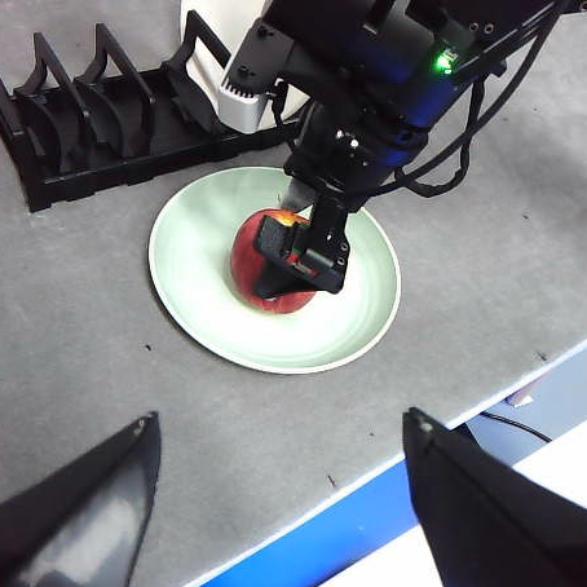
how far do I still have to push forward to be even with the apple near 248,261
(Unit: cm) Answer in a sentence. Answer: Moving straight along its axis, the tool tip reaches the level of the apple near 248,261 after 28.8 cm.
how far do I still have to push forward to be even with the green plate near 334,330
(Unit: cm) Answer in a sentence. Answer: Moving straight along its axis, the tool tip reaches the level of the green plate near 334,330 after 30.8 cm.
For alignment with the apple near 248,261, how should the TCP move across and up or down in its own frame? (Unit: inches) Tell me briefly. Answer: The gripper should go 0.9 in left and 1.6 in down.
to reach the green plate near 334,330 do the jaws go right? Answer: Yes
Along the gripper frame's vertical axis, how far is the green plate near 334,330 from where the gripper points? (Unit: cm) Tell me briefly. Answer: Go 10.2 cm down.
